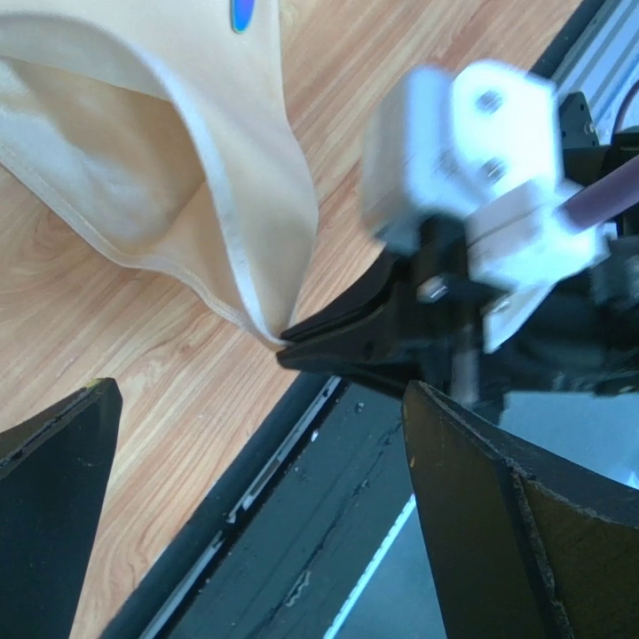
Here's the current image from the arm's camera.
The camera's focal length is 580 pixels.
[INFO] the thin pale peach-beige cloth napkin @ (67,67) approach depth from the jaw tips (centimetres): 16.1
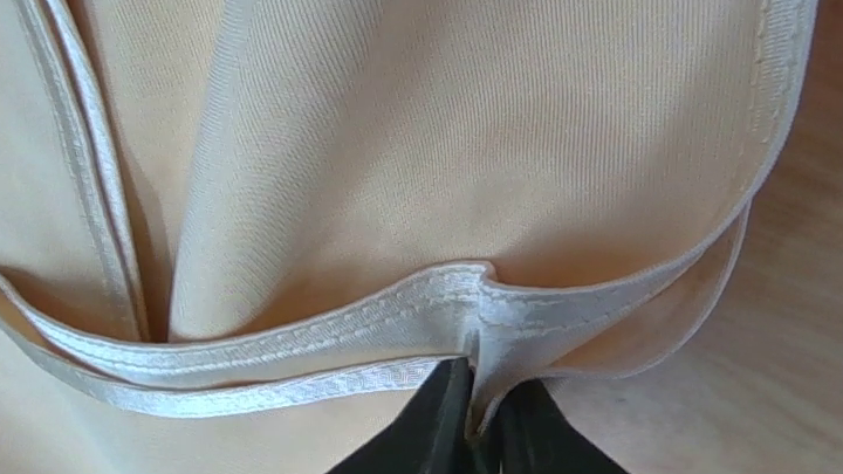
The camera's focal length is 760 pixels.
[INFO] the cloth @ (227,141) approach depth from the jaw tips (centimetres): 2.5
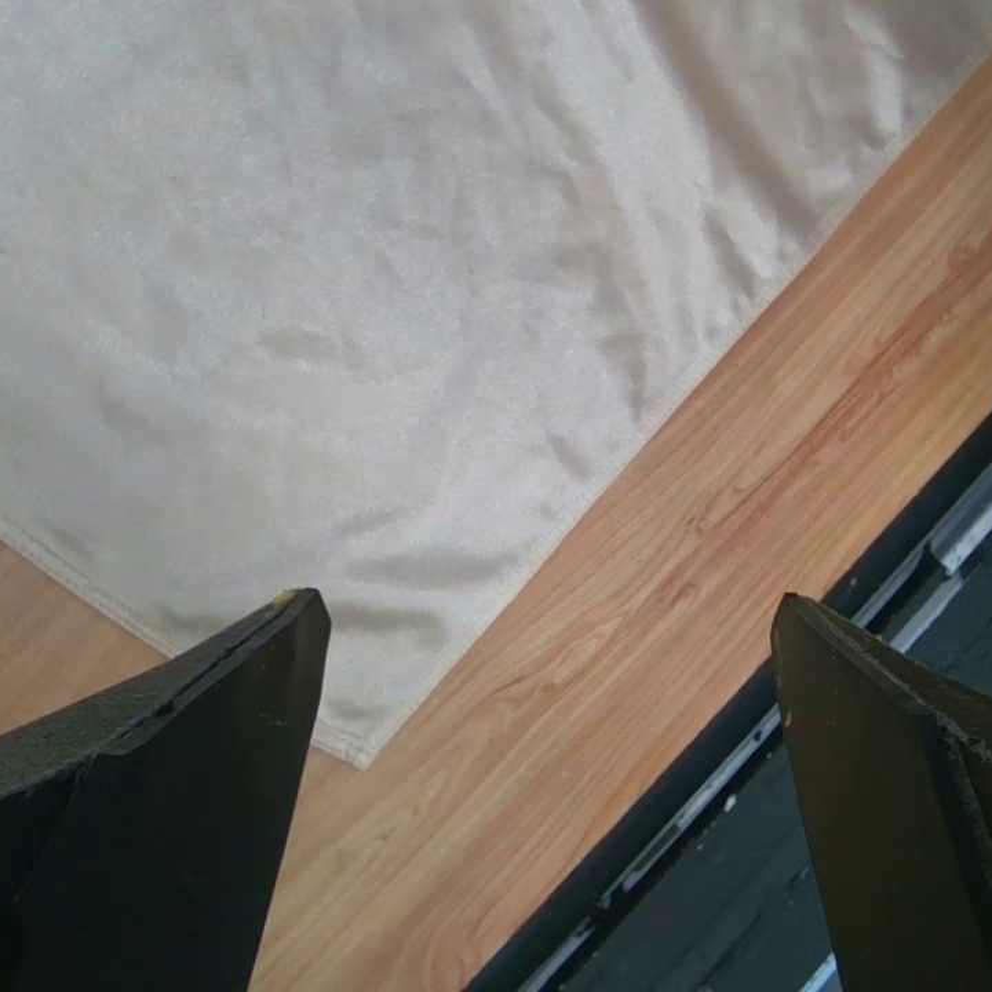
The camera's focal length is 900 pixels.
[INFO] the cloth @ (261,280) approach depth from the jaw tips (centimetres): 16.8
